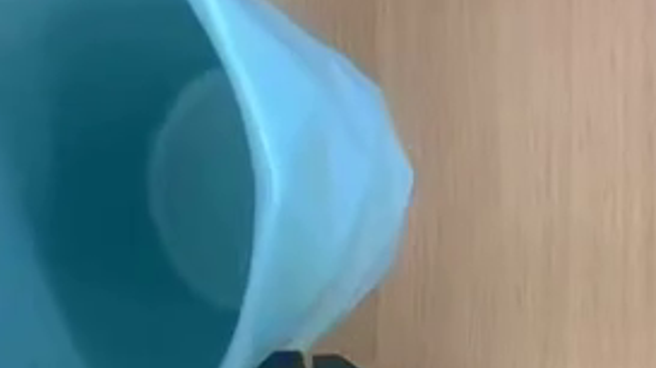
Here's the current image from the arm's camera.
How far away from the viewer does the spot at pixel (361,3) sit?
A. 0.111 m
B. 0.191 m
B. 0.191 m
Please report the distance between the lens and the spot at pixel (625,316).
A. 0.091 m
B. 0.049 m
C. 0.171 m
C. 0.171 m
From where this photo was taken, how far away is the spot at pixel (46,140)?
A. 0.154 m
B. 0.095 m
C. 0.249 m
A. 0.154 m
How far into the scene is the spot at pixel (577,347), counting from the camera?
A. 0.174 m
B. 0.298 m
A. 0.174 m
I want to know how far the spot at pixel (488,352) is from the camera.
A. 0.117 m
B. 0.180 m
B. 0.180 m
